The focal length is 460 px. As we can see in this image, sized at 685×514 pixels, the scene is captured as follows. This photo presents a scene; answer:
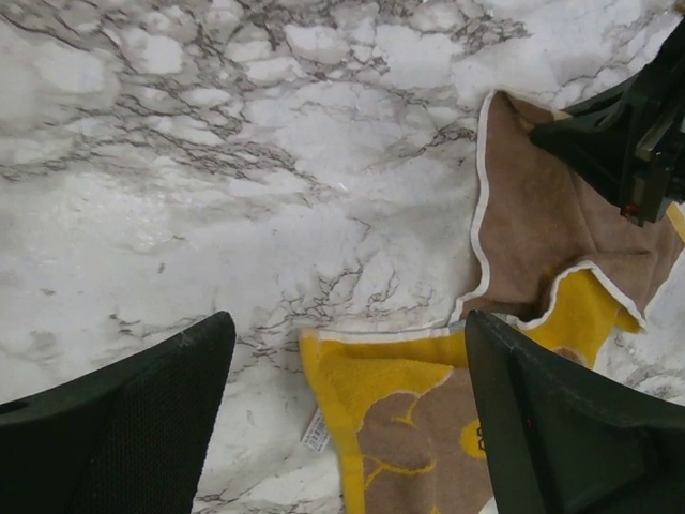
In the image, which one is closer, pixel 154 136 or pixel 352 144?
pixel 154 136

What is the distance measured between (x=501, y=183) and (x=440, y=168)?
0.162 ft

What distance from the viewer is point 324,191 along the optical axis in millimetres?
293

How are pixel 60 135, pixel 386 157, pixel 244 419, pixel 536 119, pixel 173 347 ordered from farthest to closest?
pixel 536 119
pixel 386 157
pixel 244 419
pixel 60 135
pixel 173 347

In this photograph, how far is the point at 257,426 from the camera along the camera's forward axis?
28.7 centimetres

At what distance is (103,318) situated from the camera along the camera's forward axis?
25.8 centimetres

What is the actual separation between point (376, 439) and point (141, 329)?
0.152 m

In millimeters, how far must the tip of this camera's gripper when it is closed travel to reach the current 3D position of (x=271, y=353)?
151

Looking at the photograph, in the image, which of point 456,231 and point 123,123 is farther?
point 456,231

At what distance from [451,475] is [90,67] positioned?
1.098 ft

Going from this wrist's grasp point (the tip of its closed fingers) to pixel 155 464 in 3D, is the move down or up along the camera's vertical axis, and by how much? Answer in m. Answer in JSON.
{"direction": "down", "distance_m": 0.021}

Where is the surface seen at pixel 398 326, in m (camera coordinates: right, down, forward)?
(0.039, 0.047, 0.315)

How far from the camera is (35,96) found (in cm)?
24.3

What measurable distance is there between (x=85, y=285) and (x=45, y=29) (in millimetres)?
131

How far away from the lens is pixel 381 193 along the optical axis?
1.003 feet

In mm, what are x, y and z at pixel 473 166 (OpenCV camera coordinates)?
(94, -65, 327)

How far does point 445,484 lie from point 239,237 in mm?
220

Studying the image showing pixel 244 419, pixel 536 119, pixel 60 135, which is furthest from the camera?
pixel 536 119

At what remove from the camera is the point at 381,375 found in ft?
0.941

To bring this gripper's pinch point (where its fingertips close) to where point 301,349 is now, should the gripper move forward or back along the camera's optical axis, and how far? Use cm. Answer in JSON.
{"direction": "forward", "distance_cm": 13.3}

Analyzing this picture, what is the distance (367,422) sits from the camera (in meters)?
0.280

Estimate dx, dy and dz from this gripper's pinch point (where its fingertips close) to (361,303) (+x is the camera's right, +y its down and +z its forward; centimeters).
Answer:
(1.1, 1.0, 15.6)

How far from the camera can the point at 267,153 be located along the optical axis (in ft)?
0.922

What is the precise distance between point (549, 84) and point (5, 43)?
1.122 feet

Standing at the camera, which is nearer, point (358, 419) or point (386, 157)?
point (358, 419)

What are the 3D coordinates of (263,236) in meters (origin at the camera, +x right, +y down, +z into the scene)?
(-0.047, -0.013, 0.283)

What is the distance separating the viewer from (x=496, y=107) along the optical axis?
0.326 m
